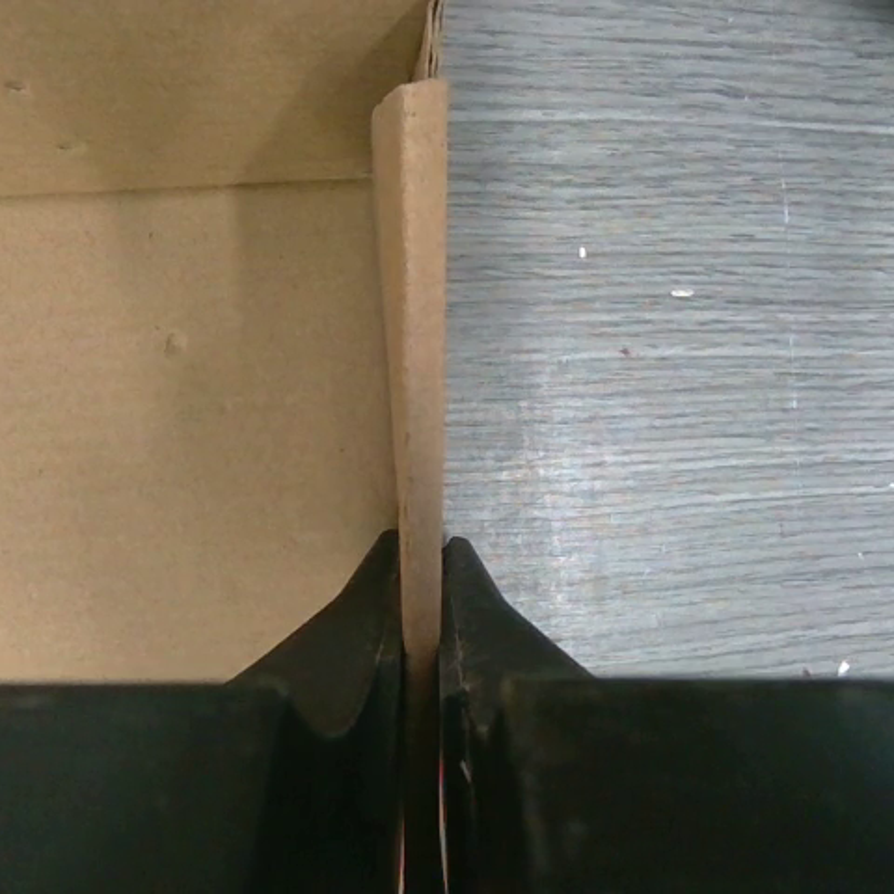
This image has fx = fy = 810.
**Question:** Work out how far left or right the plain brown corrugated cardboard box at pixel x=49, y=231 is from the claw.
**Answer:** 0.062 m to the left

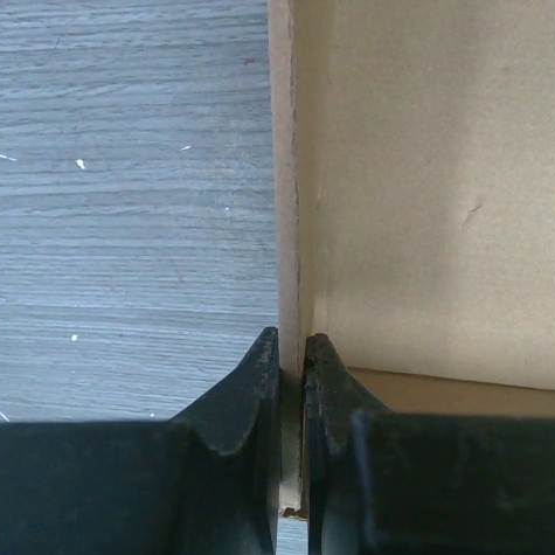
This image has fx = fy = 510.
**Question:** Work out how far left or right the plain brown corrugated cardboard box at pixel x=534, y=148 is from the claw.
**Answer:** 0.065 m to the right

